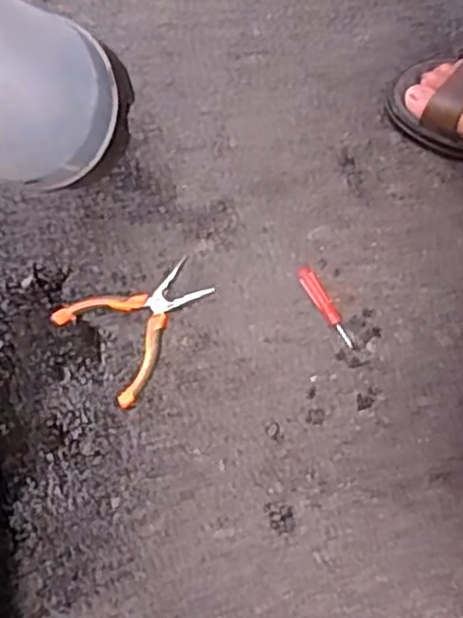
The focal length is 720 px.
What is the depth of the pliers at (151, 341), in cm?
71.4
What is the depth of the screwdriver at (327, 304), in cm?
71.0
